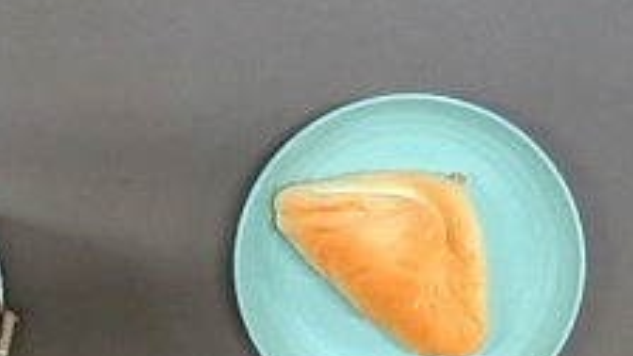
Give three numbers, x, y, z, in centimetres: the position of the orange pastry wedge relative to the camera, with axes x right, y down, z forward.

(5.4, 7.0, 59.6)

